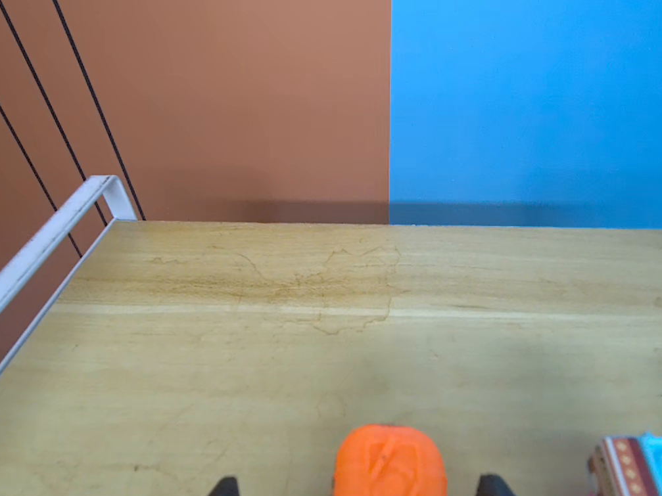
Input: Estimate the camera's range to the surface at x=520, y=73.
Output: 26.9 centimeters
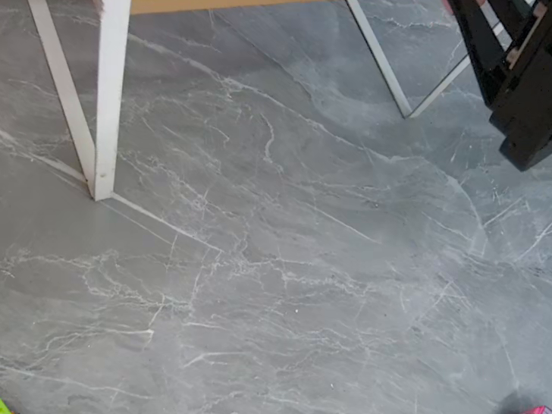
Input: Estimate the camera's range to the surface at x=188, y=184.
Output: 36.4 centimeters
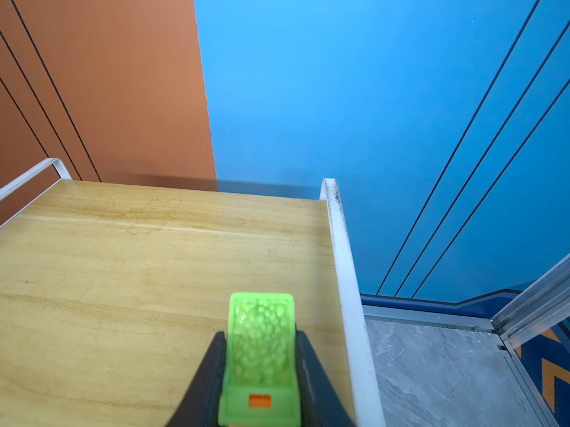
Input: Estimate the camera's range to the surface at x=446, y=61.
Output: 26.7 centimeters
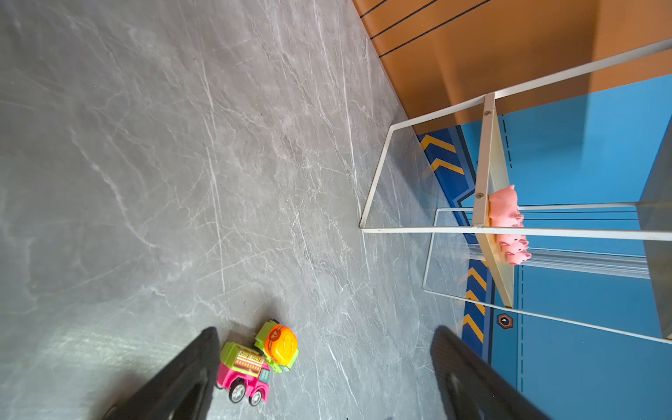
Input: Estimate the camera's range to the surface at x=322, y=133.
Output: 30.6 centimeters
